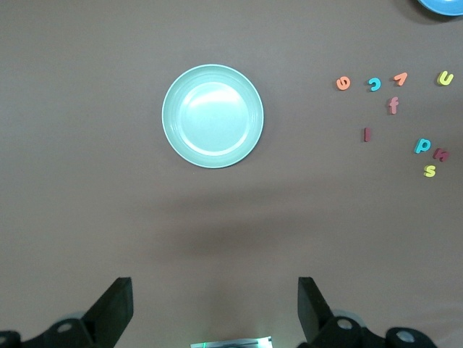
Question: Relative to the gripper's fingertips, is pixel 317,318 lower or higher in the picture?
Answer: lower

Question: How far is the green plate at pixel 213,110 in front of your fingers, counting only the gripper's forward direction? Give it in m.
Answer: 0.410

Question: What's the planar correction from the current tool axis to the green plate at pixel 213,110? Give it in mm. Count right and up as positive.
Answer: [-32, 159]

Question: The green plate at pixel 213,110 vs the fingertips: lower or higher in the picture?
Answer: higher

